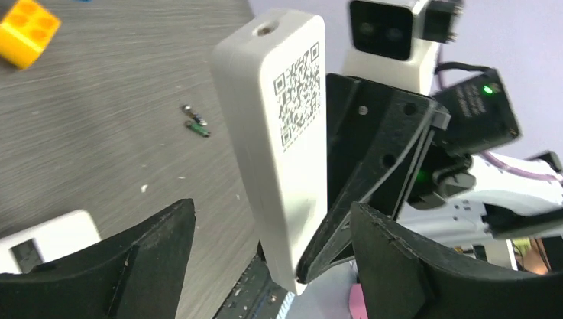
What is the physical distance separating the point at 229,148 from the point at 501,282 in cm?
52.3

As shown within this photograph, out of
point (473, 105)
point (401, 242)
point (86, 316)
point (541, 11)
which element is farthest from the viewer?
point (541, 11)

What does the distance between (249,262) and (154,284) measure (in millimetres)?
444

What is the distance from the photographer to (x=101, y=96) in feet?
1.189

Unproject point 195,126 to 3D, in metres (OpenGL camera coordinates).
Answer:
(-0.128, 0.048, -0.486)

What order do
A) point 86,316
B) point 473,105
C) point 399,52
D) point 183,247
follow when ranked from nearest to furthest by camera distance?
point 86,316
point 183,247
point 399,52
point 473,105

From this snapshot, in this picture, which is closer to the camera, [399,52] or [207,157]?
[399,52]

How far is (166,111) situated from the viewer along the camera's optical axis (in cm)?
44.7

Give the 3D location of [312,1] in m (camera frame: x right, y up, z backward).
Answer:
(0.070, 0.354, -0.745)

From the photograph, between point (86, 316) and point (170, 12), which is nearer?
point (86, 316)

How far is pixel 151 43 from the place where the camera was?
17.87 inches

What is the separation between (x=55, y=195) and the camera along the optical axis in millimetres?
294

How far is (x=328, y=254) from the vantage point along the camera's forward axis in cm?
17.6

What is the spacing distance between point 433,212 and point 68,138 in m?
0.496

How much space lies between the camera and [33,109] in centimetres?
29.7

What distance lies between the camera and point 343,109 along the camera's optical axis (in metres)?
0.206

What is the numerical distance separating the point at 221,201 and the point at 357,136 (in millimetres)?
336

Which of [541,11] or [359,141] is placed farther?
[541,11]

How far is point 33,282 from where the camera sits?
0.050m

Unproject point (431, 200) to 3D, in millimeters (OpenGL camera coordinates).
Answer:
(148, -40, -325)

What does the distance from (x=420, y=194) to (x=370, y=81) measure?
161mm

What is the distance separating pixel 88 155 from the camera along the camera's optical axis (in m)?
0.333

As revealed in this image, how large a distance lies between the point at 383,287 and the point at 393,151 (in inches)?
3.99
